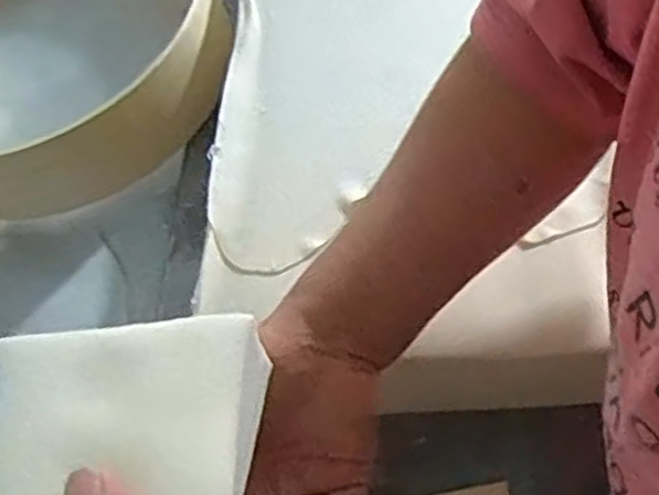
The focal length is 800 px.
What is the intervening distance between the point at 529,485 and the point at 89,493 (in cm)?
30.3

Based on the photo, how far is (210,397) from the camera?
285 mm

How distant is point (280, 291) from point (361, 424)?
10.7 cm

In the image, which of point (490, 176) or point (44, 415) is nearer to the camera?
point (44, 415)

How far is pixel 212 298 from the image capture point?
0.47 m

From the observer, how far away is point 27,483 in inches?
10.40

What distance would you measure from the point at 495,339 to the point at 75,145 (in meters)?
0.33

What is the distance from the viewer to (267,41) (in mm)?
579

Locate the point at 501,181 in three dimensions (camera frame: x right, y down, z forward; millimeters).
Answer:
(81, -31, 370)

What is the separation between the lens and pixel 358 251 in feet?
1.24

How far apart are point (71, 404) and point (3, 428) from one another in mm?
21

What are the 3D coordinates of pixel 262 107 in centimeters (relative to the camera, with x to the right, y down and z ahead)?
(-4.4, -9.4, 54.4)

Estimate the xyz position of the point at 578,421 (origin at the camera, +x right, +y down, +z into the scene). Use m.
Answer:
(0.153, 0.107, 0.483)

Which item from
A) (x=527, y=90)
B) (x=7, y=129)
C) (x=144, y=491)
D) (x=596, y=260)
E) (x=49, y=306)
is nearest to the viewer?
(x=144, y=491)

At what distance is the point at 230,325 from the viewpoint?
30.6 cm

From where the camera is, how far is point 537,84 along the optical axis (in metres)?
0.36

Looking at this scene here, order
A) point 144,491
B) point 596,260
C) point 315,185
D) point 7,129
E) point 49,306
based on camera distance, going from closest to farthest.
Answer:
point 144,491 → point 596,260 → point 315,185 → point 49,306 → point 7,129

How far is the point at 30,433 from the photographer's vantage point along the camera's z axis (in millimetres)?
276

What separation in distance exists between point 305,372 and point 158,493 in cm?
12.7

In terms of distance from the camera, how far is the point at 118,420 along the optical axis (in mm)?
279

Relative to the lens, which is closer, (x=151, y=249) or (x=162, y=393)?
(x=162, y=393)

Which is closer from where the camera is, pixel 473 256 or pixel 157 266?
pixel 473 256
